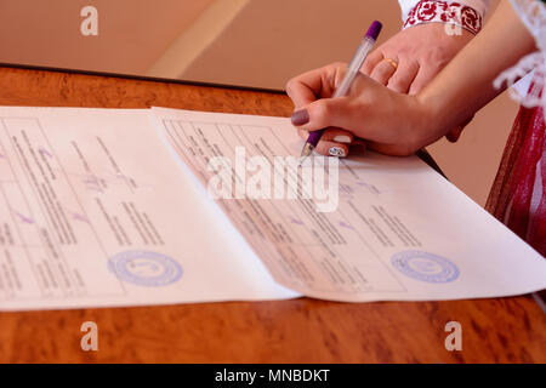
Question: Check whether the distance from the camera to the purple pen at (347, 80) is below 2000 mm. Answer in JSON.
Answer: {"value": true}

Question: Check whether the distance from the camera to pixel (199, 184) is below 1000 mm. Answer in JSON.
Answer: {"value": true}

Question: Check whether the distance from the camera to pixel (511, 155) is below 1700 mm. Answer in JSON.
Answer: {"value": true}

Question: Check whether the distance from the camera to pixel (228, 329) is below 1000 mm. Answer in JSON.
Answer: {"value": true}

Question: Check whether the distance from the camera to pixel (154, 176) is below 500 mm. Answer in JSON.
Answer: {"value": false}

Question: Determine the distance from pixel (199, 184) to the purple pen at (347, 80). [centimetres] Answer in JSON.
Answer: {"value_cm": 17.9}

